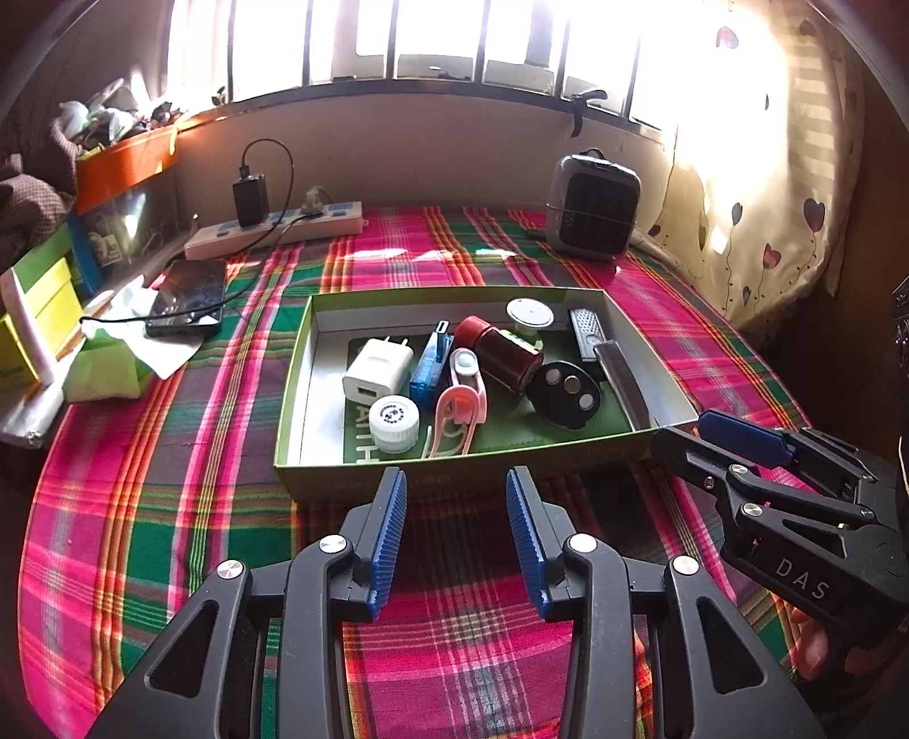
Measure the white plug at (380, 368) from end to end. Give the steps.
Actual size ~ 4.6 cm
Edge pixels: (357, 404), (397, 344)
Apparent size = sqrt((397 - 357)**2 + (404 - 344)**2) = 72 px
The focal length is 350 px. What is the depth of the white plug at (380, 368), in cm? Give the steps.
Distance from the camera = focal length * actual size / apparent size = 350 * 4.6 / 72 = 22.4 cm
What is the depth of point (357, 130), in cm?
43.1
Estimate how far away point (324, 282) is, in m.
0.310
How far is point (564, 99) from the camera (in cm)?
42.1
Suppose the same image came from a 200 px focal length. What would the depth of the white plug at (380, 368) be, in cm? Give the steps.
Distance from the camera = focal length * actual size / apparent size = 200 * 4.6 / 72 = 12.8 cm
